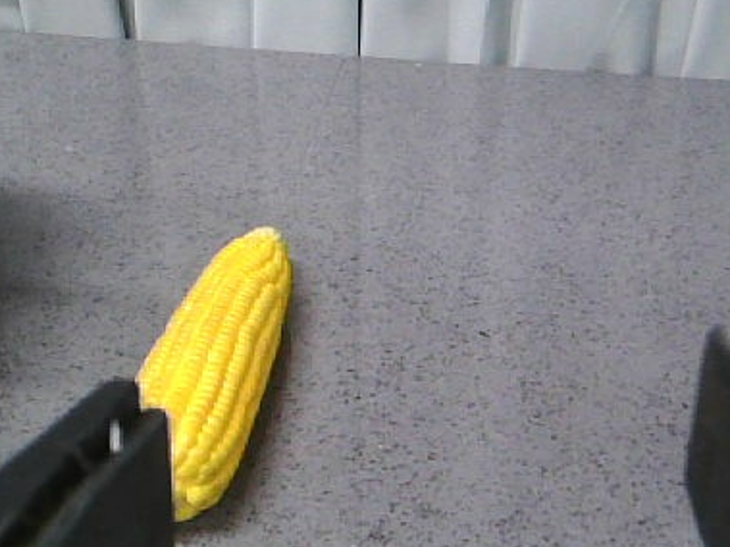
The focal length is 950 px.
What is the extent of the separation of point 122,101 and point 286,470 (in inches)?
15.32

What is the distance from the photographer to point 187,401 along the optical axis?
0.371 metres

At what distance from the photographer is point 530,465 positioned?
1.334 ft

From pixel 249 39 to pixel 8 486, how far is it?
2.433 ft

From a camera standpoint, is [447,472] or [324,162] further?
[324,162]

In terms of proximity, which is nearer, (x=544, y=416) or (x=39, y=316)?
(x=544, y=416)

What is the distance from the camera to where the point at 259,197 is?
0.589 meters

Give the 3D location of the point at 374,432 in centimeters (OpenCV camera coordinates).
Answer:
(0.4, 6.9, 42.2)

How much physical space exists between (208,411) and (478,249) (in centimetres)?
22.2

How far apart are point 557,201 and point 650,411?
0.188 metres

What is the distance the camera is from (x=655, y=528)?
380mm

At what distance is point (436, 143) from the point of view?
0.652 m

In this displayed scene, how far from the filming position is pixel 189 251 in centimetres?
53.7

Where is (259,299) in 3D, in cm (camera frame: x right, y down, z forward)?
(-4.8, 1.1, 43.3)

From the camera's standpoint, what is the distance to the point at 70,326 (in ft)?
1.577

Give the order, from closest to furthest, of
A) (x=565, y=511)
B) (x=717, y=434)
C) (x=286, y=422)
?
(x=717, y=434) < (x=565, y=511) < (x=286, y=422)

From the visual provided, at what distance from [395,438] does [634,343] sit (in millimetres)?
137

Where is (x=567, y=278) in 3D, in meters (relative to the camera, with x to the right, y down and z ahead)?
(0.111, 0.003, 0.520)

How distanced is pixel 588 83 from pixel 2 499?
27.93 inches

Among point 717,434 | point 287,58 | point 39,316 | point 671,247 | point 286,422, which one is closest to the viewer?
point 717,434

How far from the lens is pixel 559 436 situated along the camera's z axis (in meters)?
0.422

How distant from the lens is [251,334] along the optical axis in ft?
1.352

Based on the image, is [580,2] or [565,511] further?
[580,2]
